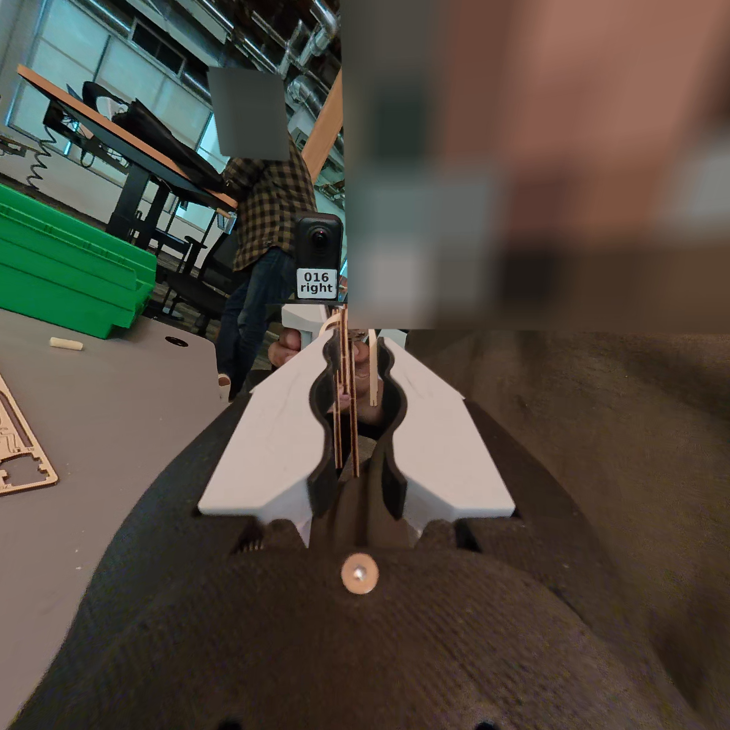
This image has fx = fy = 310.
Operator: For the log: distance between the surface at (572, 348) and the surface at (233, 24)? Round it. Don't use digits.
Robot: Four hundred eighty-one centimetres.
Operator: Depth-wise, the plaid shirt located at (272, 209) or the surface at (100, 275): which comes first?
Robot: The surface at (100, 275).
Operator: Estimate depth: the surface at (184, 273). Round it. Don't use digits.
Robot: Two hundred nineteen centimetres.
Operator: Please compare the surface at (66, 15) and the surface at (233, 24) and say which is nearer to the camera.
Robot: The surface at (233, 24).
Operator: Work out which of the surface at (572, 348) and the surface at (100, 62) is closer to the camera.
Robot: The surface at (572, 348).
